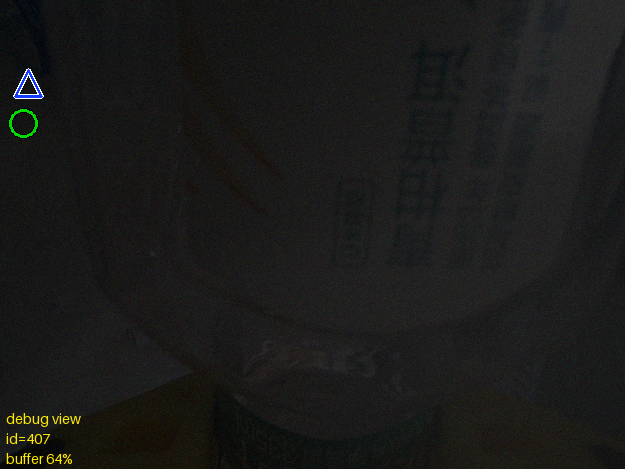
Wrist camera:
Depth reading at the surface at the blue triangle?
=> 23.5 cm
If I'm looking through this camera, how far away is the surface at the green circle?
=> 22.9 cm
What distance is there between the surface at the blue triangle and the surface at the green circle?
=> 2.4 cm
